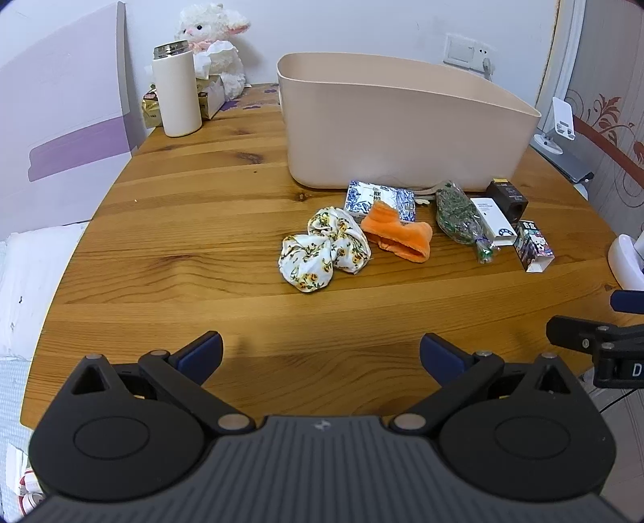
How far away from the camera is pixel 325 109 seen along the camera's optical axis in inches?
9.09

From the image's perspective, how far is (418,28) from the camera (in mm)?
554

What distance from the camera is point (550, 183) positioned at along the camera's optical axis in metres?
0.38

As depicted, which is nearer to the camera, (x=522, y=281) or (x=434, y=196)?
(x=522, y=281)

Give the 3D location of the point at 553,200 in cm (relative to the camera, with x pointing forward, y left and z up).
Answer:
(34.6, -34.6, 9.4)

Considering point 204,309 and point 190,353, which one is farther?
point 204,309

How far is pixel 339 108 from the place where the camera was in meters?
0.23

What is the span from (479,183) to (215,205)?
0.29 metres

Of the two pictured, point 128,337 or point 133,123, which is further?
point 133,123

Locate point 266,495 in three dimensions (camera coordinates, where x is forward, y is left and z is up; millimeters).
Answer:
(39, 10, -39)

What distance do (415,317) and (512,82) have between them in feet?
3.00

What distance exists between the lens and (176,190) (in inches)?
12.27

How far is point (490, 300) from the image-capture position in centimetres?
22.2

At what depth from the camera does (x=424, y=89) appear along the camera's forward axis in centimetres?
39.3

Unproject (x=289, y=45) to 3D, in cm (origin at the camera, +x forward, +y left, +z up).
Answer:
(56.7, 7.9, 51.1)

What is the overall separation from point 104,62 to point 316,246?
0.68 m

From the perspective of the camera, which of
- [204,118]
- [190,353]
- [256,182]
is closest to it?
[190,353]

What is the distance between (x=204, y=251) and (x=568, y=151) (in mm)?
960

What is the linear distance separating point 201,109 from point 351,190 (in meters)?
0.35

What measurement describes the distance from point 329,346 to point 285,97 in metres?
0.21

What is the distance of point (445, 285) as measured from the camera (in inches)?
9.13

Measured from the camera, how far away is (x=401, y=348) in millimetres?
193

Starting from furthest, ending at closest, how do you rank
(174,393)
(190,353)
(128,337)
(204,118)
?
(204,118) → (128,337) → (190,353) → (174,393)
